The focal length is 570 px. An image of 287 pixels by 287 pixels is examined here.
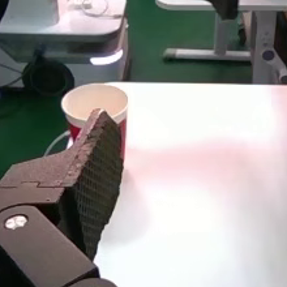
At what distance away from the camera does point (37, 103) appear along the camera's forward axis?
245.3 centimetres

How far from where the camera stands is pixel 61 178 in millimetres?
123

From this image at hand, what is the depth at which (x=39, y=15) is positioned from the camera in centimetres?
230.4

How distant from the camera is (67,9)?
2427 mm

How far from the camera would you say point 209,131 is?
88.3 centimetres

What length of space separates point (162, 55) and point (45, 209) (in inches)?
105.52

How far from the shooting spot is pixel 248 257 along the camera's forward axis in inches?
26.71

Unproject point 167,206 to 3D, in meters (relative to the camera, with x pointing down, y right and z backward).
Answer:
(0.081, 0.035, -0.757)

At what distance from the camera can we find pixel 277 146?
84.0cm

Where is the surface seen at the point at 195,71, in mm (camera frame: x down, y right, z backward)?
(-333, 242, -2617)

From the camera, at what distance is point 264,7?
1374mm

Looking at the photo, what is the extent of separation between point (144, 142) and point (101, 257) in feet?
0.73

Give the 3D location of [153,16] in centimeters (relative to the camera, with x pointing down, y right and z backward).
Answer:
(-68.9, 5.9, -309.3)

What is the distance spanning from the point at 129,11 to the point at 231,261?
2653 mm

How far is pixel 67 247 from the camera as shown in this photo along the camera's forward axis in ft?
0.33
